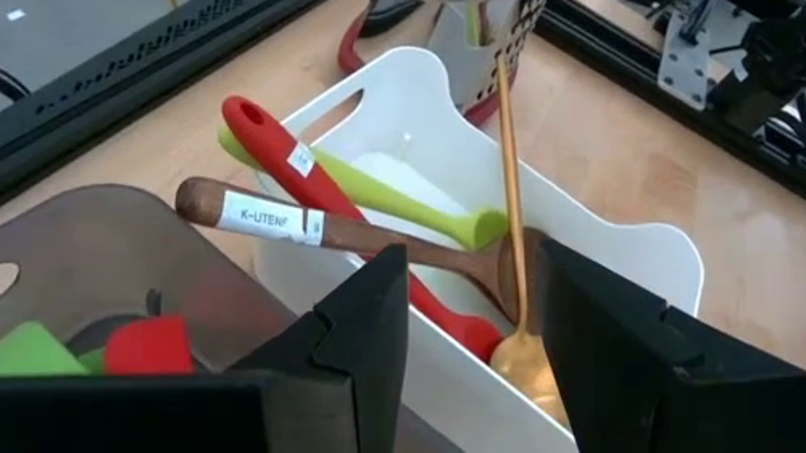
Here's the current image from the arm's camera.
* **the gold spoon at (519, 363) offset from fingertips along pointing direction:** 105 millimeters
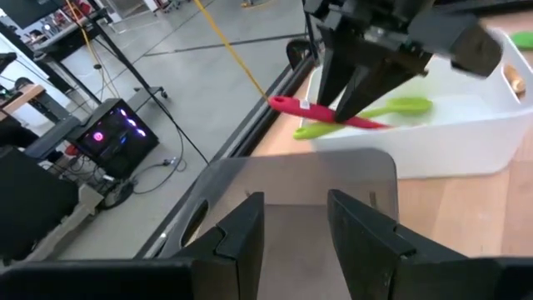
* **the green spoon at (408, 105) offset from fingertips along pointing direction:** 225 millimeters
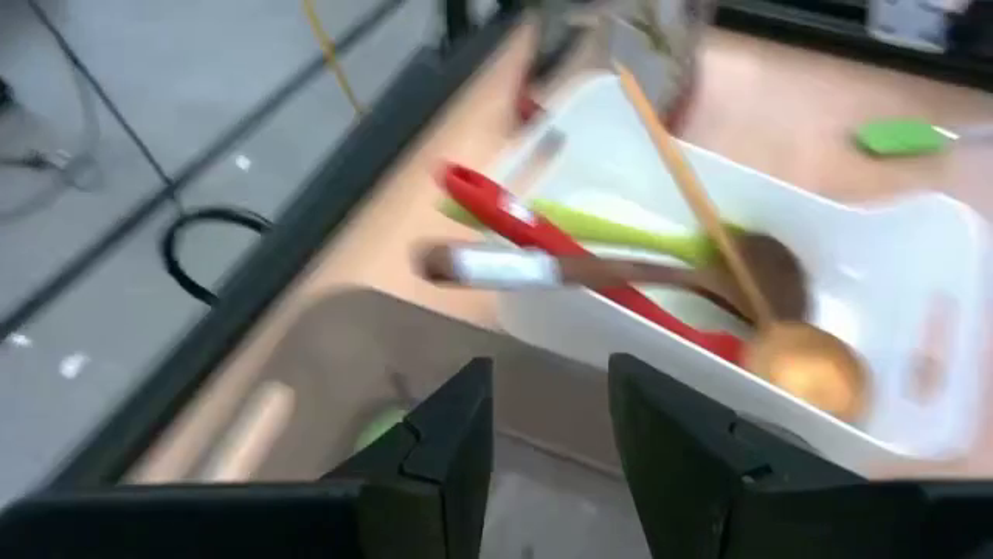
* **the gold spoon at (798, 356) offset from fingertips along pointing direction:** 109 millimeters
